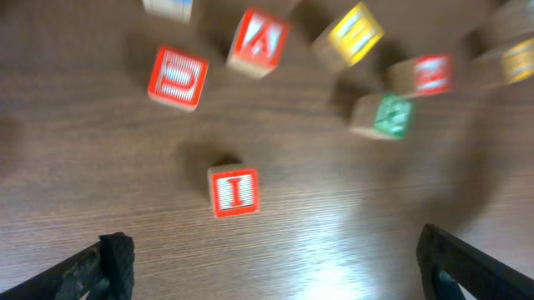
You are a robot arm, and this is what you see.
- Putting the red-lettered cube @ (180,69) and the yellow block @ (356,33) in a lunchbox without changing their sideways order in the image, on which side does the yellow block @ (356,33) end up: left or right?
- Right
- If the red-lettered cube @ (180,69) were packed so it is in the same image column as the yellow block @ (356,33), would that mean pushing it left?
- No
